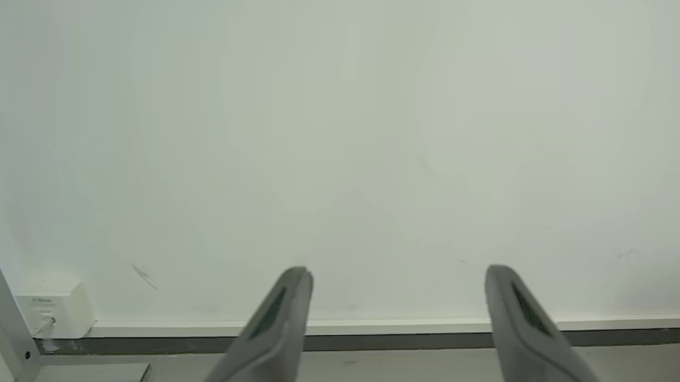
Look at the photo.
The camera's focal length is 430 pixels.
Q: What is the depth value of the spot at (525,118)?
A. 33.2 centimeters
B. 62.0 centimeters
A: B.
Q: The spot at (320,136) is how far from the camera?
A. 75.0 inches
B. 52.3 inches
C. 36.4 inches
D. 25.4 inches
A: D.
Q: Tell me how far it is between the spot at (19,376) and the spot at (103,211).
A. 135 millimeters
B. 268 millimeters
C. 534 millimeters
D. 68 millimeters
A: B.
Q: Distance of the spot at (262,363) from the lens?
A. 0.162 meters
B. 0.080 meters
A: B.
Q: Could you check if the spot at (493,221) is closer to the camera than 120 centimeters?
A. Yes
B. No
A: A.
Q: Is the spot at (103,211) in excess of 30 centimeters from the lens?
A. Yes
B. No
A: A.
